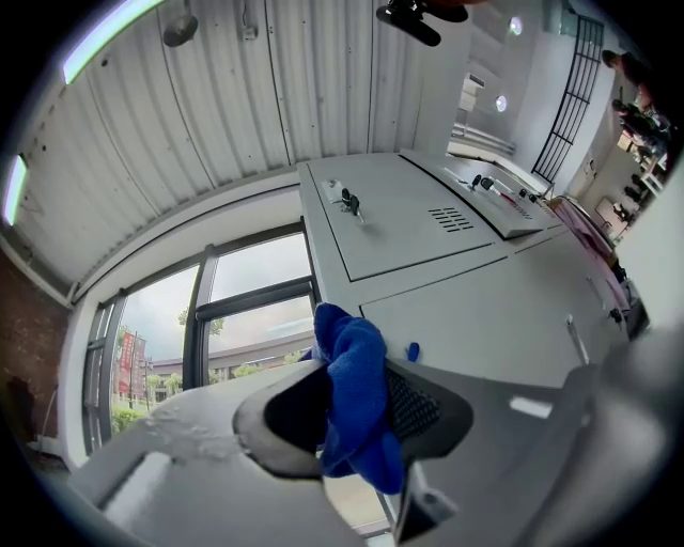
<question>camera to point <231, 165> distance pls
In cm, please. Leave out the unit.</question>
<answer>103.0</answer>
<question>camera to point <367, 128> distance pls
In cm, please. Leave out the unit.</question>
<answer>110.8</answer>
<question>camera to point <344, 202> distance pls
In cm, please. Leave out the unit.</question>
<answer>24.0</answer>
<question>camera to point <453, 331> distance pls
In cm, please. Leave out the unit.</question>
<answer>14.3</answer>
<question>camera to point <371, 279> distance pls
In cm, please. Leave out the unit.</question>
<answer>18.1</answer>
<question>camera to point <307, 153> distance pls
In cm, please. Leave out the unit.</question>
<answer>116.3</answer>
